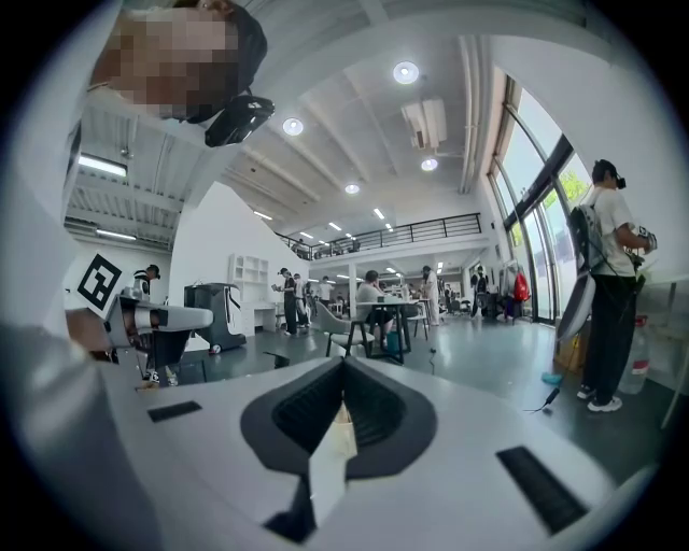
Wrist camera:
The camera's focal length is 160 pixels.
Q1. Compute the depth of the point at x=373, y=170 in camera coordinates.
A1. 6151 mm

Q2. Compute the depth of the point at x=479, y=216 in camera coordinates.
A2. 4902 mm

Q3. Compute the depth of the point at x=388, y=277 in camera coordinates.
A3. 7694 mm

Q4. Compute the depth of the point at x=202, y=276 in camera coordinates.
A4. 2787 mm

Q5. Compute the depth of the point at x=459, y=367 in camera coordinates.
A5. 1475 mm

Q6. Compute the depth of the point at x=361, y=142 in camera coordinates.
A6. 4855 mm

